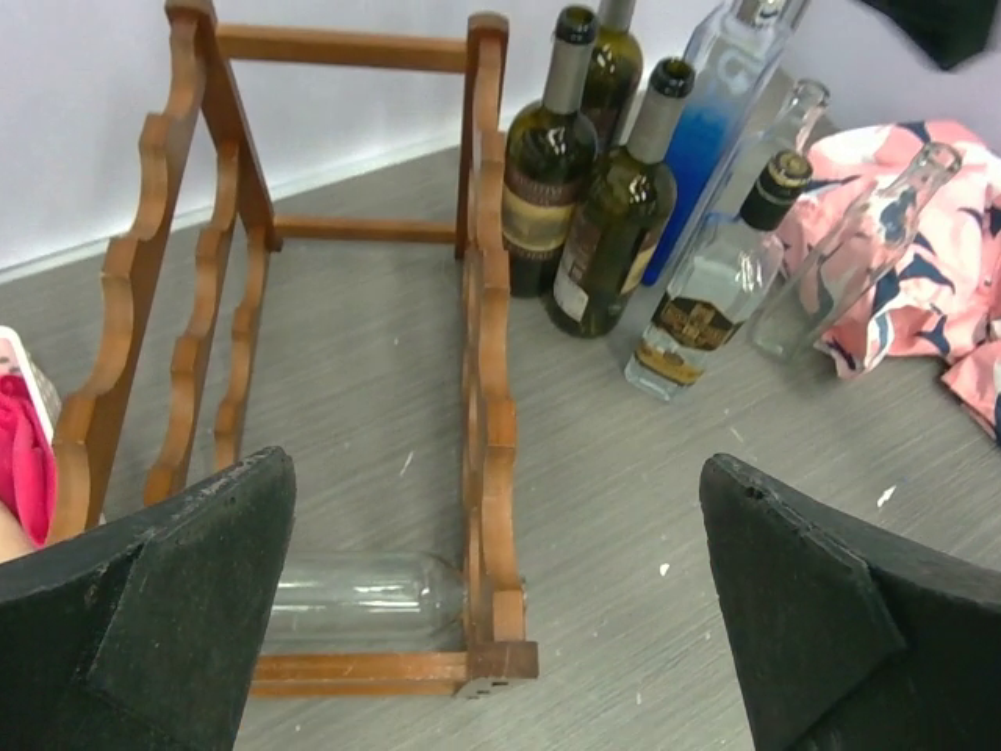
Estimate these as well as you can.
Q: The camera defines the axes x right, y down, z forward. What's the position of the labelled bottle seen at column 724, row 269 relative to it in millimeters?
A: (159, -80, 490)
